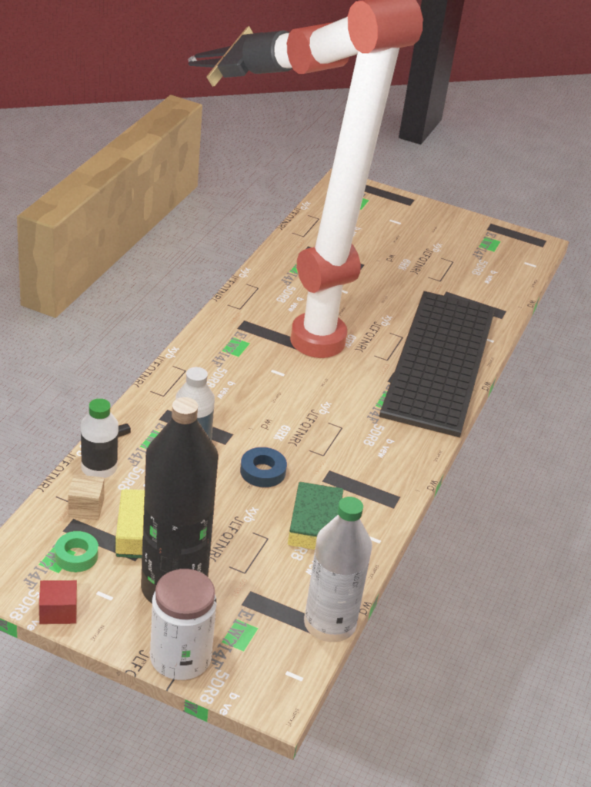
<question>which is deeper the jar or the bottle located at (99, 440)
A) the jar B) the bottle</question>
<answer>B) the bottle</answer>
<question>check: width of the roll of tape located at (79, 560) < 0.04m?
A) No B) Yes</question>
<answer>A) No</answer>
<question>Hey, how wide's the bottle located at (99, 440)?
A) 0.05m B) 0.10m</question>
<answer>A) 0.05m</answer>
